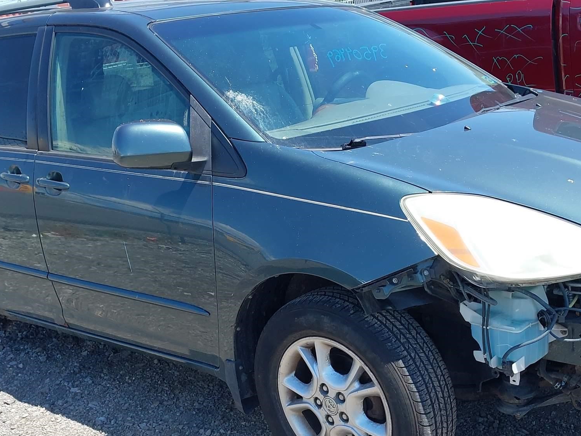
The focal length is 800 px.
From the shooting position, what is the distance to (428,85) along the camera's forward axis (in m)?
3.80

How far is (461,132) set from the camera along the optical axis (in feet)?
10.6

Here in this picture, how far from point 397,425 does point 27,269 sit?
7.26 ft

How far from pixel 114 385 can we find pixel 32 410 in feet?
1.41

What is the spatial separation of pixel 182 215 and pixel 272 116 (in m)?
0.55

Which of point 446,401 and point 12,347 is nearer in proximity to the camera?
point 446,401

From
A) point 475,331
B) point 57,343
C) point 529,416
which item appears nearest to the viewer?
point 475,331

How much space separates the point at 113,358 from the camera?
4.52 m

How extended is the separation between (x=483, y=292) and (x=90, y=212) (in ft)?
6.05

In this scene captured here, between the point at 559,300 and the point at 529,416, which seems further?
the point at 529,416

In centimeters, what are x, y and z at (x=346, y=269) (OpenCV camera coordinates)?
(19, 18, 270)

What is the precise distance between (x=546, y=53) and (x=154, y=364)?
11.6 feet

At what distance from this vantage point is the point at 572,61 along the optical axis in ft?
18.5

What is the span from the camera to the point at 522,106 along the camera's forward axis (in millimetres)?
3733

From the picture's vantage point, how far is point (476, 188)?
9.01 ft

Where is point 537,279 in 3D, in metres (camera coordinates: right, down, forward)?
(0.77, 0.19, 2.48)

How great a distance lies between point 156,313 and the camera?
3.47 metres

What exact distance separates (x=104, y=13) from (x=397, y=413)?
7.48 feet

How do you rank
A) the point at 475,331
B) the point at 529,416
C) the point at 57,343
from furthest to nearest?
the point at 57,343 → the point at 529,416 → the point at 475,331

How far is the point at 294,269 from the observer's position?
9.40 feet

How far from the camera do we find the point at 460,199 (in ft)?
8.81

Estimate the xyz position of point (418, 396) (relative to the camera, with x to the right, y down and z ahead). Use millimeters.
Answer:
(433, 605, 2680)

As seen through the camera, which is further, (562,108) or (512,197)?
(562,108)
